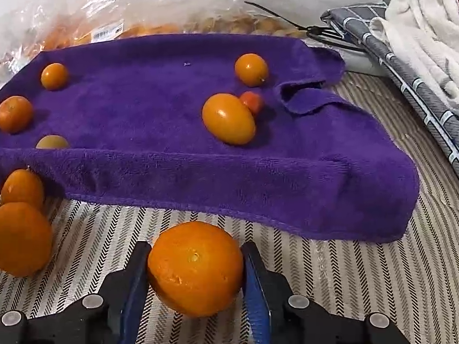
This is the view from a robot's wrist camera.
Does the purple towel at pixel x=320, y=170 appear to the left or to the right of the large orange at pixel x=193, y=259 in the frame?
right
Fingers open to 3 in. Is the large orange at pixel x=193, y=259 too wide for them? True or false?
False
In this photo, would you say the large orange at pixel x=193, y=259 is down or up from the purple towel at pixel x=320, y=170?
down
